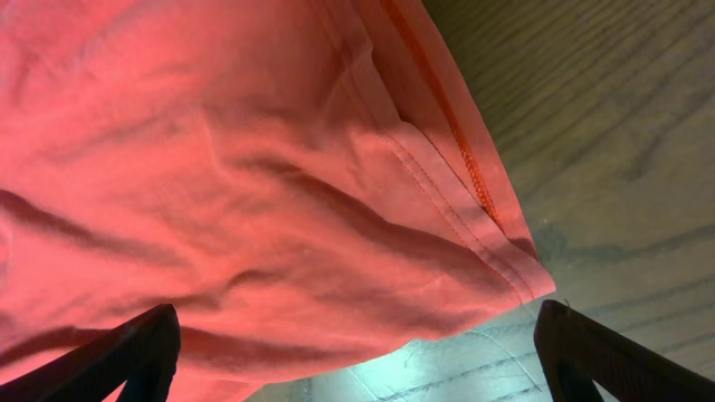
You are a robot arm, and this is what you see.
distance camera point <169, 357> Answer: 9.2 centimetres
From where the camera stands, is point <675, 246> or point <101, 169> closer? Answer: Point <675, 246>
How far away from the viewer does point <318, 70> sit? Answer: 19.3 centimetres
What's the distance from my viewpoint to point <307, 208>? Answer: 20.2 centimetres
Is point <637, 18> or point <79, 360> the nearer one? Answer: Point <79, 360>
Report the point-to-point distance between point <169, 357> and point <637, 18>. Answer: 23.3 centimetres
